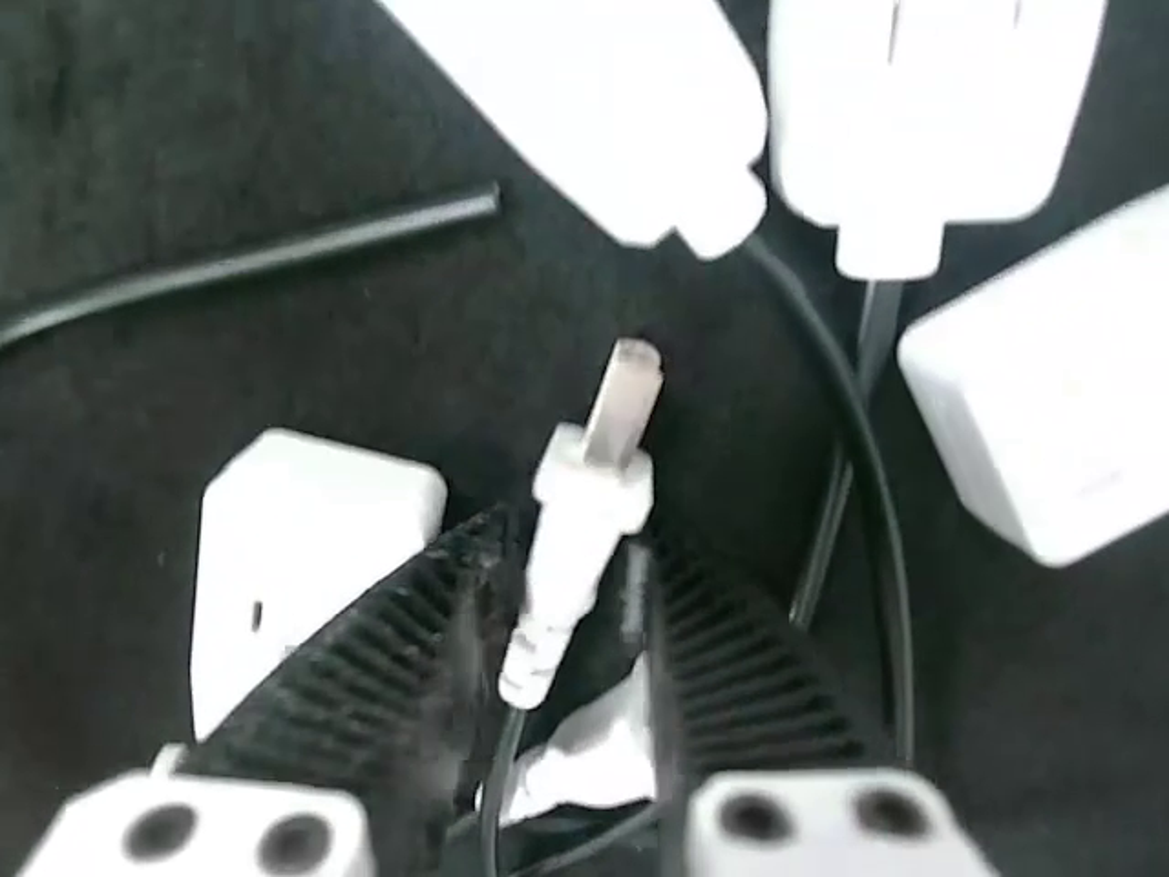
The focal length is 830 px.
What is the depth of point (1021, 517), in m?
0.10
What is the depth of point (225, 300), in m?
0.12
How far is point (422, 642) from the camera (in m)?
0.10
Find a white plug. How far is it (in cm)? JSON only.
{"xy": [923, 114], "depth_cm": 9.0}
